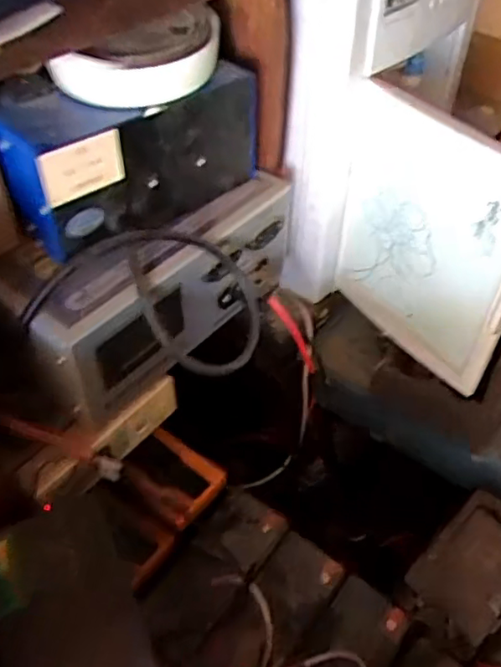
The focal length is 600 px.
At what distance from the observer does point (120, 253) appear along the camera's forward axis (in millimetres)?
450

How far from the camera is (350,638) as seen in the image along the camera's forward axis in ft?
1.905

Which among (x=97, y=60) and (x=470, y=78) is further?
(x=470, y=78)

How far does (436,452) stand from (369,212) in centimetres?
27.4

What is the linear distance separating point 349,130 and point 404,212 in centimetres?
9.1

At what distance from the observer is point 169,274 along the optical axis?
18.78 inches

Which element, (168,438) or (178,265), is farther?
(168,438)

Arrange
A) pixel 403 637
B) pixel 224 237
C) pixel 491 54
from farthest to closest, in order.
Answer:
pixel 491 54 → pixel 403 637 → pixel 224 237

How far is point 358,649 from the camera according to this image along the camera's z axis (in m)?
0.575

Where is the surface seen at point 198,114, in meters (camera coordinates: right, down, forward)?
(-0.038, -0.162, 0.441)

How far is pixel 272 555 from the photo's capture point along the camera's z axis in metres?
0.623

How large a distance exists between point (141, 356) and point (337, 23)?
308 mm

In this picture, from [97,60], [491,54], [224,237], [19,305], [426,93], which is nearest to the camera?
[97,60]

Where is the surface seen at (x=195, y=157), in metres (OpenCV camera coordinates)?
(-0.044, -0.140, 0.475)

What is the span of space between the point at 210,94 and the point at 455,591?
0.505 metres

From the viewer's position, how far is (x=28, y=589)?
37.5 cm

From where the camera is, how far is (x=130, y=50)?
40.8 centimetres

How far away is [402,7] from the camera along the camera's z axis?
1.614ft

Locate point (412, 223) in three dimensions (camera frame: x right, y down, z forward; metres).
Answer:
(0.148, -0.101, 0.545)

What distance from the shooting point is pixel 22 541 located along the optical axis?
1.298ft

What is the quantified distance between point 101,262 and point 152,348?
0.075 metres

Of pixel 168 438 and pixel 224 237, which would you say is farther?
pixel 168 438

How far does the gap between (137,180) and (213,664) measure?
0.432m
